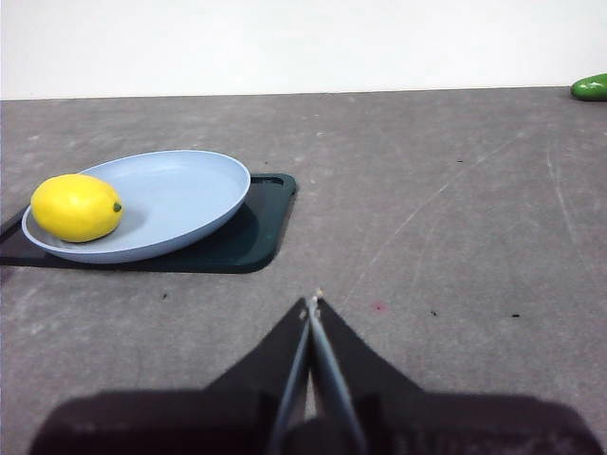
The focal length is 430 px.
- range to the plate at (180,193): 0.437 m
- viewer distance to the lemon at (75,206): 0.344 m
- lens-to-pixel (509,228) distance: 0.371 m
